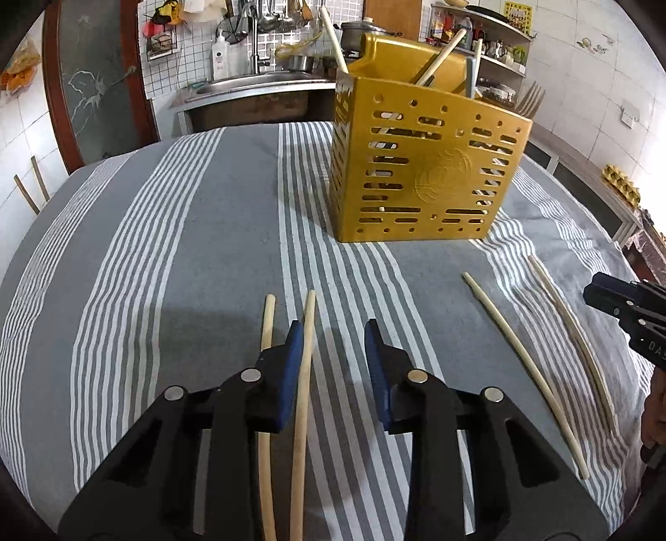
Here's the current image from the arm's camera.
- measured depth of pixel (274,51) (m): 0.943
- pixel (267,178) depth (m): 0.264
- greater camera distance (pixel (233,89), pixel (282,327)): pixel (233,89)
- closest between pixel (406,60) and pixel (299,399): pixel (299,399)
